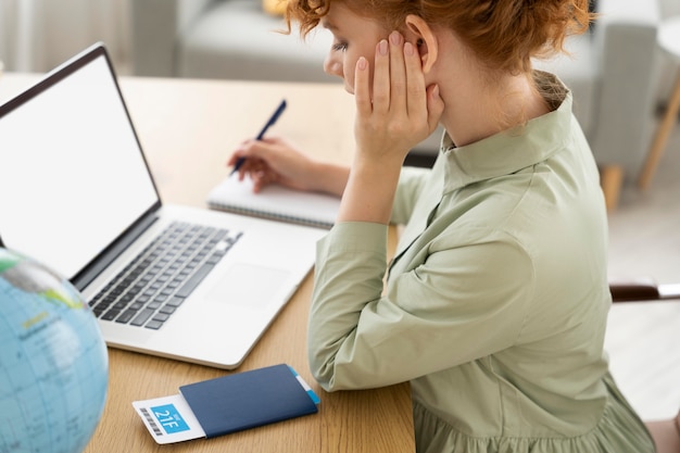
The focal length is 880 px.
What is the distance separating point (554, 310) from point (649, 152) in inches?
96.9

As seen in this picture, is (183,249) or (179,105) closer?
(183,249)

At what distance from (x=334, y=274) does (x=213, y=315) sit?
183 mm

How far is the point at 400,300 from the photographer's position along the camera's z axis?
3.31ft

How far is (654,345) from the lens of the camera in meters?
2.38

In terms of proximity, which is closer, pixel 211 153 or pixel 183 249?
pixel 183 249

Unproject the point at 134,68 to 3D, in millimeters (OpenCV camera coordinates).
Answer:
(-688, -526, 2951)

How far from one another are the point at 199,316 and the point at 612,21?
1.98 metres

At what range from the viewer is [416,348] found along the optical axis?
981 mm

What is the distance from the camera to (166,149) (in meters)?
1.56

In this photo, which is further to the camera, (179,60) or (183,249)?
(179,60)

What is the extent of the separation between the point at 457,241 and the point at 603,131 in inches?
78.4

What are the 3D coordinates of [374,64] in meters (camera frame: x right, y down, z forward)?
(0.04, -0.19, 1.04)

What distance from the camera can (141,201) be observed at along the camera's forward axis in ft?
4.38

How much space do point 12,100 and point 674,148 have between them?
283 cm

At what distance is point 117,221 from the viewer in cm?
127

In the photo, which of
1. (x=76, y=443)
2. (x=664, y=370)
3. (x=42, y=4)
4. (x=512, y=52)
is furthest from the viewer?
(x=42, y=4)

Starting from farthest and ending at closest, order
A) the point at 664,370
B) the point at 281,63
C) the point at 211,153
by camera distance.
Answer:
1. the point at 281,63
2. the point at 664,370
3. the point at 211,153

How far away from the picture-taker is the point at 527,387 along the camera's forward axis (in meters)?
1.09

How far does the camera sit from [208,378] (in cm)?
103

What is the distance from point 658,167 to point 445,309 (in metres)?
2.51

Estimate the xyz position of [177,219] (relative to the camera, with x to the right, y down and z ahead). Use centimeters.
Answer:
(-25, -1, 136)

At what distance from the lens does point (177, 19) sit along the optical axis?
2.85 metres
